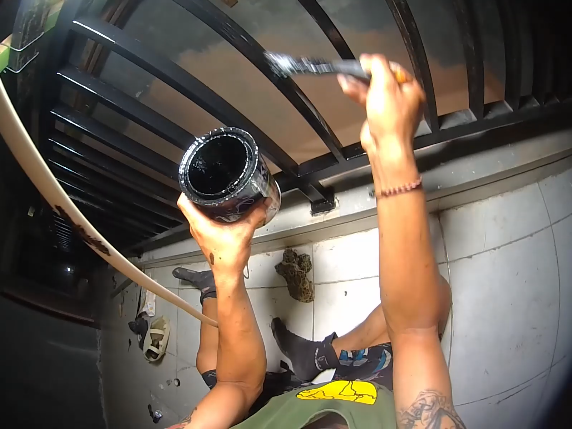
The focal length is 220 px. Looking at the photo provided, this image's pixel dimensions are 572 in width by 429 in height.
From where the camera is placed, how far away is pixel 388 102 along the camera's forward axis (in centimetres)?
16.1

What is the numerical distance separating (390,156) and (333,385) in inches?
16.83

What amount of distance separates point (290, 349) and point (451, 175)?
61.2 centimetres

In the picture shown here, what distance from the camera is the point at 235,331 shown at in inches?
10.47

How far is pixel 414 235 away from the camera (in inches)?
7.43

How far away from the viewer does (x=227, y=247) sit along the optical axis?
0.815 feet

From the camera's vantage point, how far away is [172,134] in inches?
12.66

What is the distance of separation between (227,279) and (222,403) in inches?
7.36

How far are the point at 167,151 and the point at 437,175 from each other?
0.576 metres

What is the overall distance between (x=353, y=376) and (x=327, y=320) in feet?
0.704

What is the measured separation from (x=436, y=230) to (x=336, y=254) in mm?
307

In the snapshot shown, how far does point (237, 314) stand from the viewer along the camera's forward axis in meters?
0.265

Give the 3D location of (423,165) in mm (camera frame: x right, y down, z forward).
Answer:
(316, -111, 420)

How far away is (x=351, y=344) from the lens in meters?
0.456

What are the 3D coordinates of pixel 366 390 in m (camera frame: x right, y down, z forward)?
(0.159, 0.315, 0.288)

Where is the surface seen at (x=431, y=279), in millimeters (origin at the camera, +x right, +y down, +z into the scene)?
(162, 68, 196)

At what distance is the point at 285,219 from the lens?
0.623 m

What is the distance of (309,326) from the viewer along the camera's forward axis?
0.605 meters

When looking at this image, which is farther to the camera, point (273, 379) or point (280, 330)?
point (280, 330)
